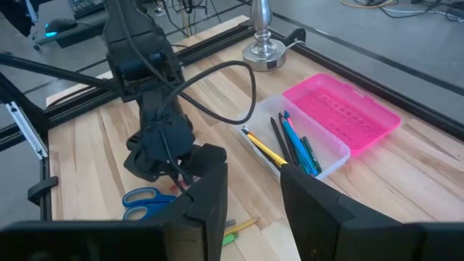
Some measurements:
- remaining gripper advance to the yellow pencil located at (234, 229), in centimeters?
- 21.1 cm
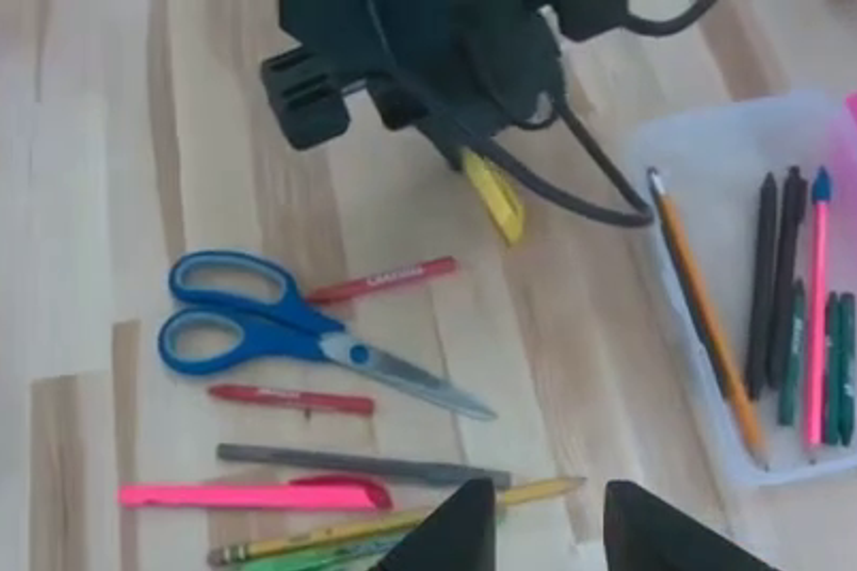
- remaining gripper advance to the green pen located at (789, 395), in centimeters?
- 24.8 cm
